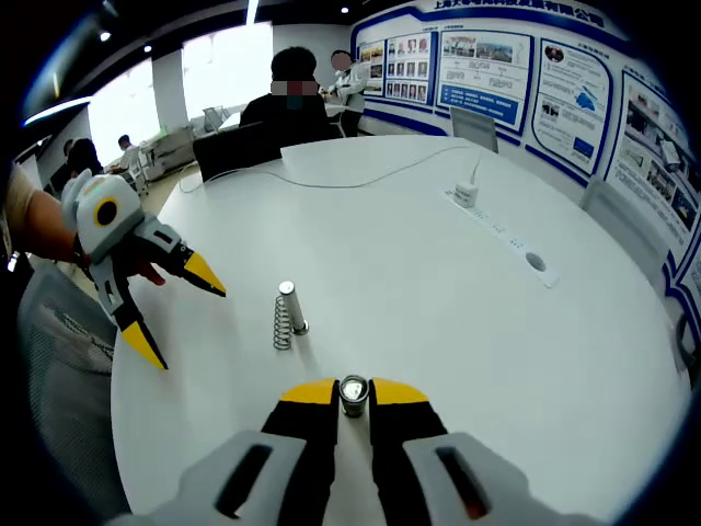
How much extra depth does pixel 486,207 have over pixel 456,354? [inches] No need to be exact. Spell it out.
eight inches

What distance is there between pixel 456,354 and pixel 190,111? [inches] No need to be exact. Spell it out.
one hundred ninety-one inches

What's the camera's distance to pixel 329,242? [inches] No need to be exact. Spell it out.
eleven inches

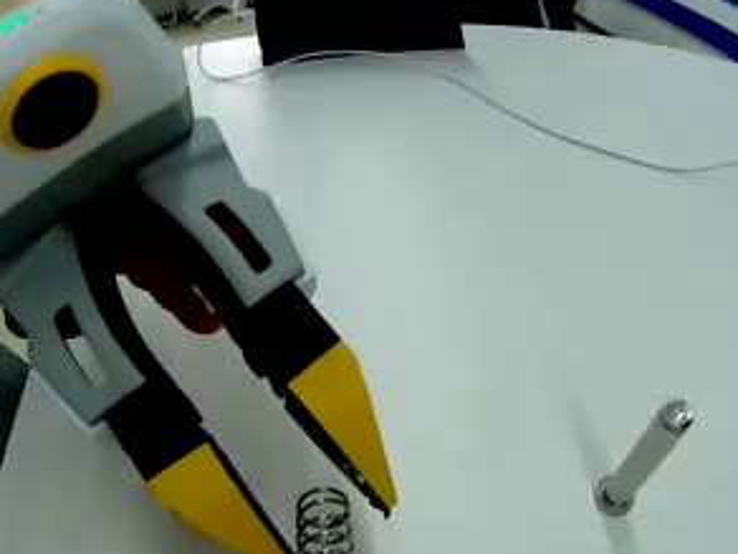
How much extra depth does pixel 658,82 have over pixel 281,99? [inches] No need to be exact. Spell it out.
three inches

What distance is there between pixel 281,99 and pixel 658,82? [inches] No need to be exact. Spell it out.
seventeen inches

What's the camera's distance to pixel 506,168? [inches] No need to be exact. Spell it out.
fourteen inches

